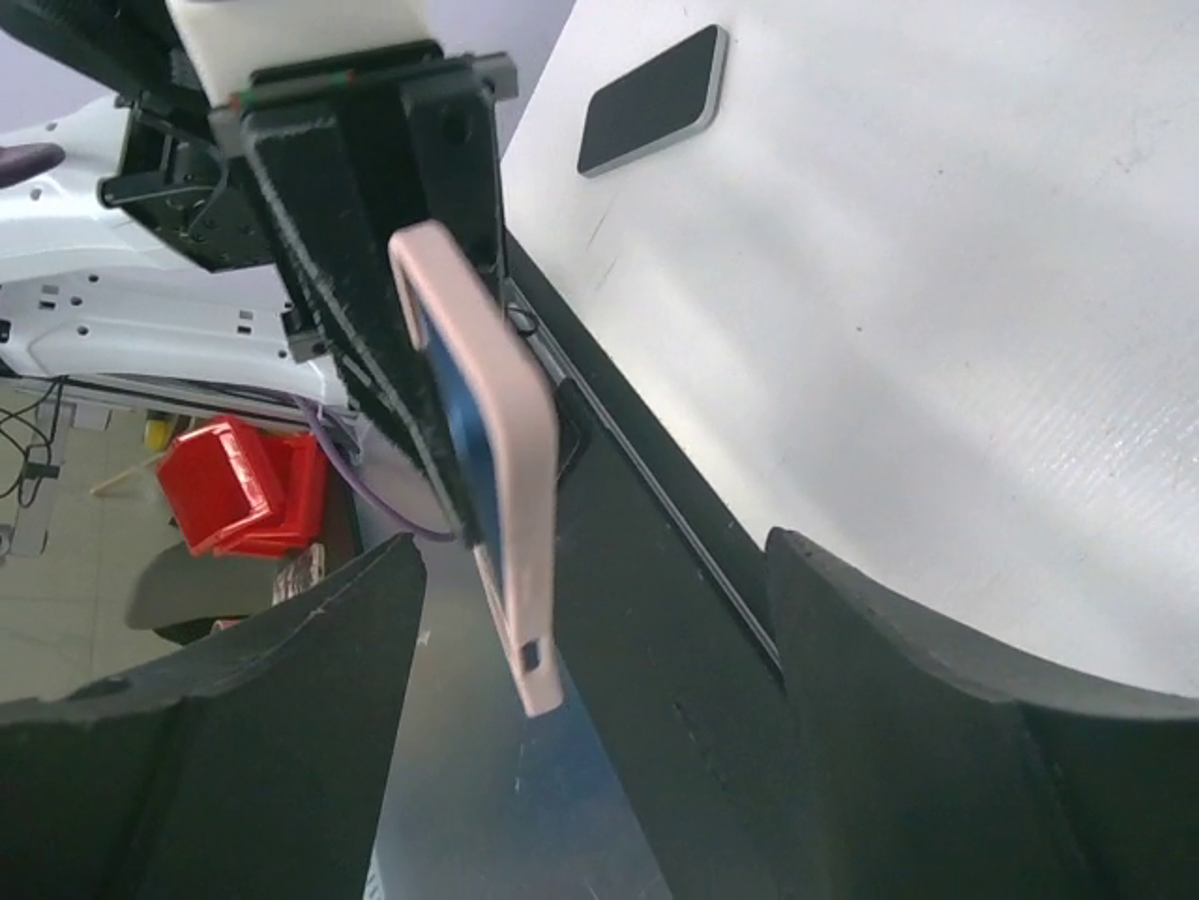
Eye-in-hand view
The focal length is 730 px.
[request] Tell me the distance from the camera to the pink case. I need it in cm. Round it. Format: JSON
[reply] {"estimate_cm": 15}
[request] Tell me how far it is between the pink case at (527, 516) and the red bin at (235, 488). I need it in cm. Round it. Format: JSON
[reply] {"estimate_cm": 77}
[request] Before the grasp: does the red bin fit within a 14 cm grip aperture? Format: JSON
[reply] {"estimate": false}
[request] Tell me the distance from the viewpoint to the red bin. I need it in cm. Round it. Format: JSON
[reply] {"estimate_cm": 82}
